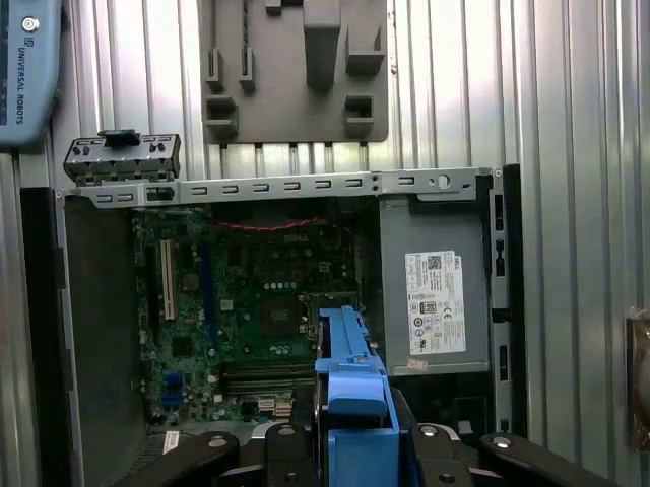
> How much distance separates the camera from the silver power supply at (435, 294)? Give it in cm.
30.4 cm
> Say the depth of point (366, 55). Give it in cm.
41.3 cm
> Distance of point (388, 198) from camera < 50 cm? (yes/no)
yes
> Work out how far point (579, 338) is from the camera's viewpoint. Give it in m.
0.468 m
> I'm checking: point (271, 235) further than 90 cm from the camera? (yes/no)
no
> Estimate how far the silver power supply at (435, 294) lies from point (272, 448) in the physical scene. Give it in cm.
22.5 cm
